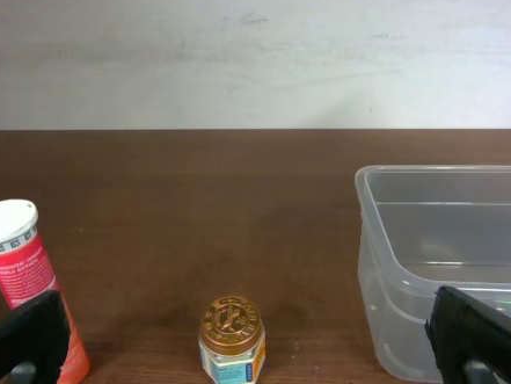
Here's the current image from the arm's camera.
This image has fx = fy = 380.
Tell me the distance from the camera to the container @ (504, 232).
about 0.315 m
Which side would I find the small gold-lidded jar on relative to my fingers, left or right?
left
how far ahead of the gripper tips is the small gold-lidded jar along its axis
about 0.100 m
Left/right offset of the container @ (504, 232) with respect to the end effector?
right by 0.213 m
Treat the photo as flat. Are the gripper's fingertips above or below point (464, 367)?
above
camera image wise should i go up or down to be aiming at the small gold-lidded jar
down
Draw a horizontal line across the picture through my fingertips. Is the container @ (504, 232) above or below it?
above
